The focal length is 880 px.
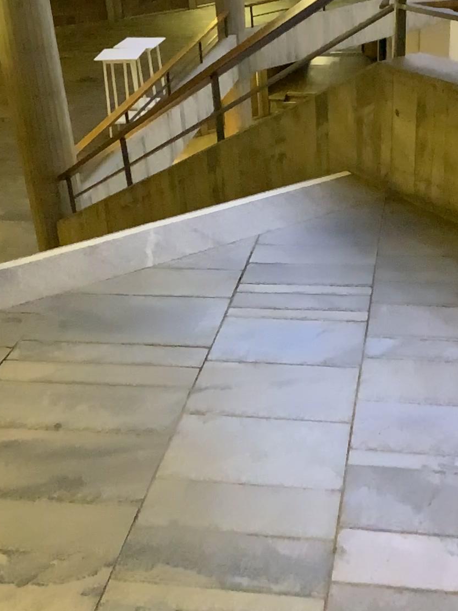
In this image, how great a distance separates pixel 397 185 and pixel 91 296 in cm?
134

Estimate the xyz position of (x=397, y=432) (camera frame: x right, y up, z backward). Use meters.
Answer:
(0.42, -0.32, -2.19)

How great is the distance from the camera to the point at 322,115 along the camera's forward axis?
155 inches

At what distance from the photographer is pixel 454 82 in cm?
310

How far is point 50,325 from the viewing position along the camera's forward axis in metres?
2.81

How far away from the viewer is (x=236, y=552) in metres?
1.90

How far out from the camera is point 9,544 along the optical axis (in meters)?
1.98

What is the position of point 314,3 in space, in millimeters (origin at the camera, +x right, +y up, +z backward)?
(393, 1393, -3973)

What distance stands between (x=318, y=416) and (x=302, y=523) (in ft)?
1.28

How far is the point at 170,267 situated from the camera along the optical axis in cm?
312

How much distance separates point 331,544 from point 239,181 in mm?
3058

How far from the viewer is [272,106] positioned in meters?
4.32

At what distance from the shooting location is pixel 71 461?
7.25 feet

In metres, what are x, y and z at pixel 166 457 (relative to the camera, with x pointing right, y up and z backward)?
(-0.15, -0.37, -2.19)

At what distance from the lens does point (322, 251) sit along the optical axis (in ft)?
10.3
